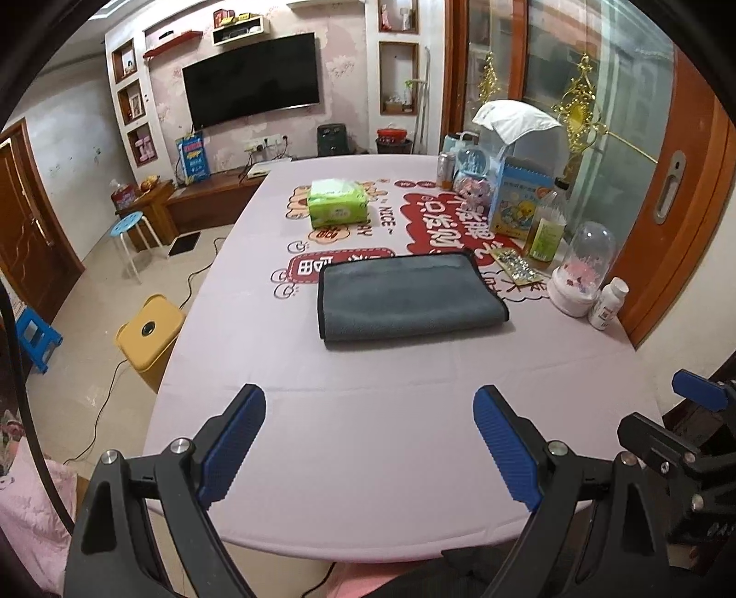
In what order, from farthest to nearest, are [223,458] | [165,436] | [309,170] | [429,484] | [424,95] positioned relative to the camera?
[424,95], [309,170], [165,436], [429,484], [223,458]

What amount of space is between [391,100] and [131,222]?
218.4 centimetres

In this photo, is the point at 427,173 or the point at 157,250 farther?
the point at 157,250

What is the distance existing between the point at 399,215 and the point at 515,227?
28.8 centimetres

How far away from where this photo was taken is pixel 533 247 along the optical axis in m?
0.510

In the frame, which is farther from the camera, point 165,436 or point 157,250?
point 157,250

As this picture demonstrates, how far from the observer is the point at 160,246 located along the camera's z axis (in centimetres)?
183.2

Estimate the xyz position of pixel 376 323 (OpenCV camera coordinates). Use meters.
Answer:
(0.016, 0.017, 0.415)

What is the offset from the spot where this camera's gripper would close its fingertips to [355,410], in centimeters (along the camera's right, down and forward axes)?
(-1.4, 9.3, 22.2)

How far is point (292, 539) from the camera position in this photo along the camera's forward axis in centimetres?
23.9

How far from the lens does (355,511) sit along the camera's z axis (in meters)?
0.265

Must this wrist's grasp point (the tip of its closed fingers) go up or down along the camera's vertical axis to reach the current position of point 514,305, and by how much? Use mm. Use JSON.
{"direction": "up", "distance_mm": 46}

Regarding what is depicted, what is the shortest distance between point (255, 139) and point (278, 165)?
1.408m

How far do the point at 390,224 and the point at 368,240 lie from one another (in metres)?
0.082

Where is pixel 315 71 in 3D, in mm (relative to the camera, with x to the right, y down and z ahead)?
(-377, -1793, 1515)

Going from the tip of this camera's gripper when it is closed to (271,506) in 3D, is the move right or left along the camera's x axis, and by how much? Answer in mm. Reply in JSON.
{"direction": "left", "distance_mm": 114}

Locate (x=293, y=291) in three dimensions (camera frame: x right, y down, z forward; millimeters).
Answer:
(-132, -36, 500)

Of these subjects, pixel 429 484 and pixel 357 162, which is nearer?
pixel 429 484

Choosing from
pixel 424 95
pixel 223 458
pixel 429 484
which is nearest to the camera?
pixel 223 458

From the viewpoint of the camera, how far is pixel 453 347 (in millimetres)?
413

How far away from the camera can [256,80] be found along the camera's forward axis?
1503mm

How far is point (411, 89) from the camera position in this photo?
166.4 cm

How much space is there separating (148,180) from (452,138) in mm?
2507

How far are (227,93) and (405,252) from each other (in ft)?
7.258

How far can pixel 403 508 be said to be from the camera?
26.6cm

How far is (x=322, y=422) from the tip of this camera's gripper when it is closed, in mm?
244

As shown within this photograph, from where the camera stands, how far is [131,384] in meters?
1.140
